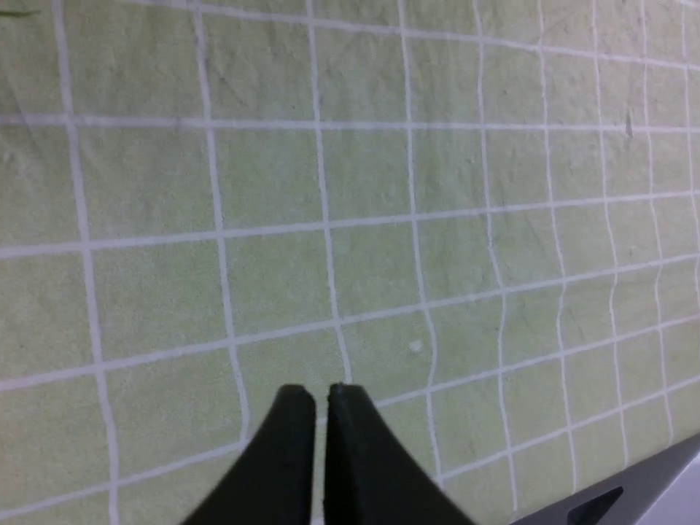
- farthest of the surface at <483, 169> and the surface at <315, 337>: the surface at <483, 169>
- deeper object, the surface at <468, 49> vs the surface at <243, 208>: the surface at <468, 49>
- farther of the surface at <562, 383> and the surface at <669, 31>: the surface at <669, 31>
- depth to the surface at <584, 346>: 36.3 cm
